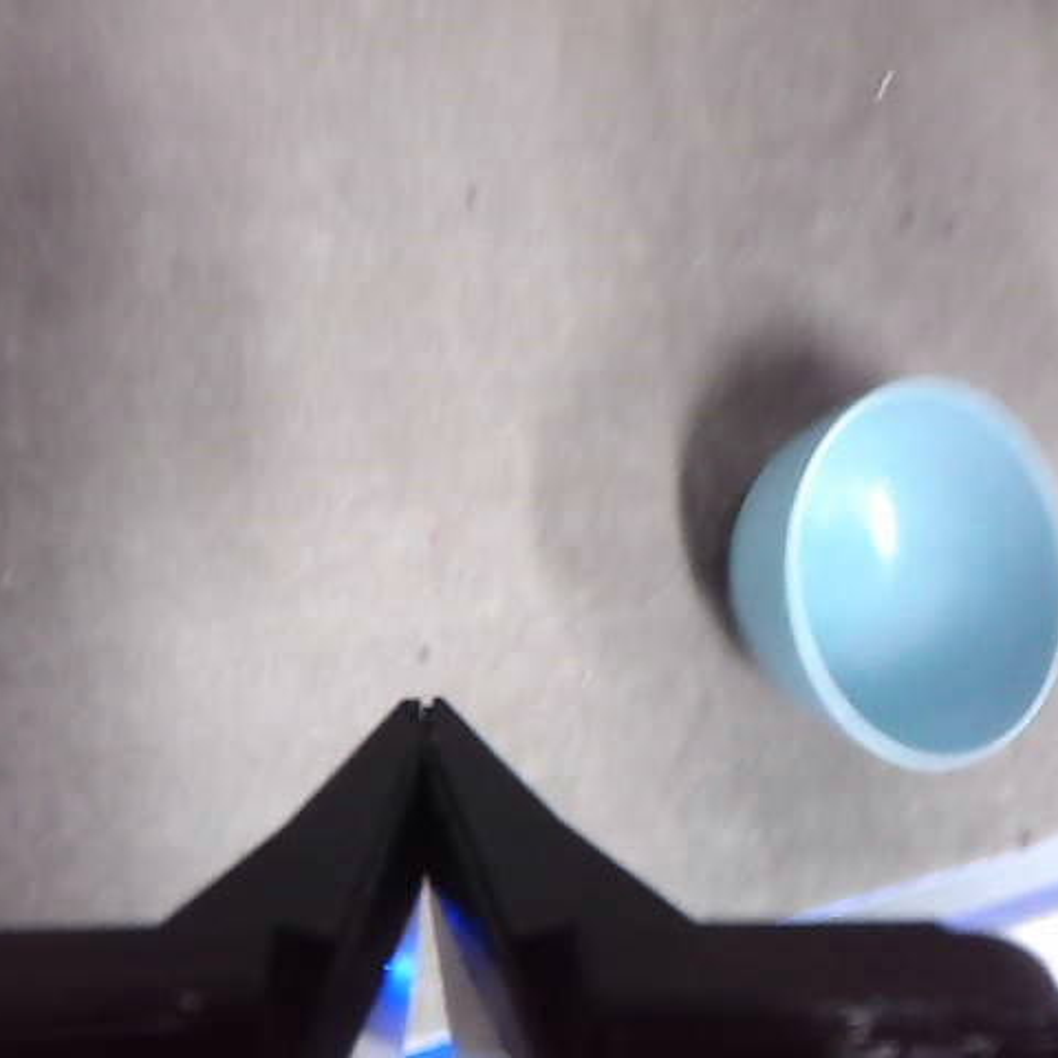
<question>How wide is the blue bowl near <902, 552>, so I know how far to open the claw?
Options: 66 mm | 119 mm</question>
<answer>119 mm</answer>
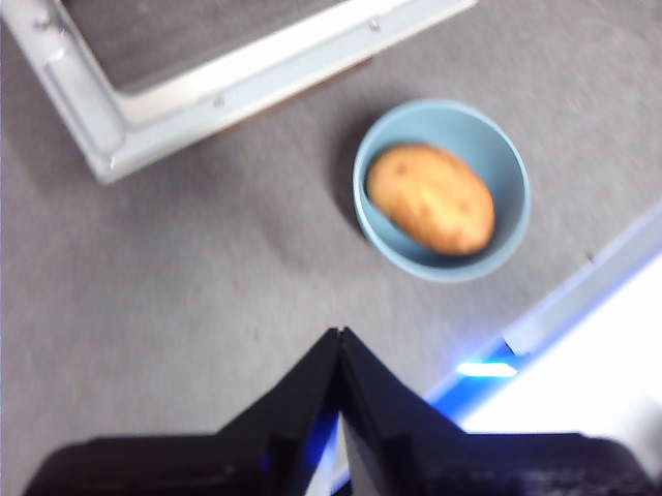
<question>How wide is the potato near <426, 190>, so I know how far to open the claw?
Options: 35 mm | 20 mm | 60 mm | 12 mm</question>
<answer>60 mm</answer>
